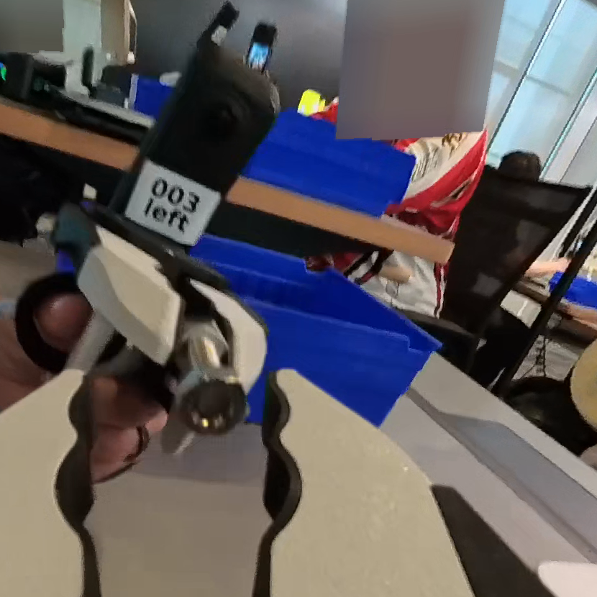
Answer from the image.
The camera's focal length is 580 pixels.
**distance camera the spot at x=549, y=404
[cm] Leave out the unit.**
285.7

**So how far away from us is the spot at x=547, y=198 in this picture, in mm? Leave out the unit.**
1784

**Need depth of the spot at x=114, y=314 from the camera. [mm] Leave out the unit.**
167

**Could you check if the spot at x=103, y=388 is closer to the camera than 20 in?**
Yes.

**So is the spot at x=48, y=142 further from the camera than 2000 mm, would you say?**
No.

